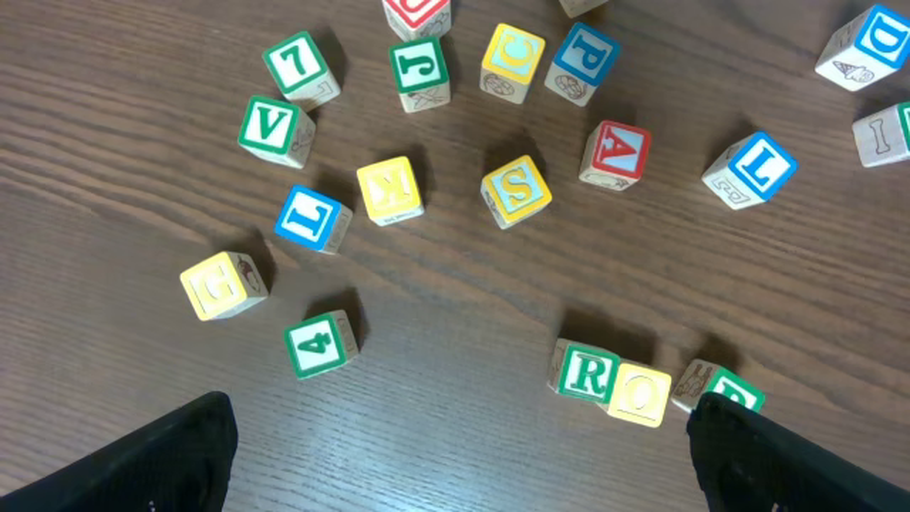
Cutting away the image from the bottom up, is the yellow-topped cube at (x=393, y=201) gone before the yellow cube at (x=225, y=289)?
no

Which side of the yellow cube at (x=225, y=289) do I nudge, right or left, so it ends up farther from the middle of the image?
right

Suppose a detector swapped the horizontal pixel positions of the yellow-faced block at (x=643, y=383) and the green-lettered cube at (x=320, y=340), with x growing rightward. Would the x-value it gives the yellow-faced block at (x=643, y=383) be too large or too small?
too small

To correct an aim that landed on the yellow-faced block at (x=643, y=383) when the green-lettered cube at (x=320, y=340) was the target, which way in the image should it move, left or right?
left

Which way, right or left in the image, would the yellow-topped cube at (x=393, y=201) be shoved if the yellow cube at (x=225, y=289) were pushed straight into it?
right

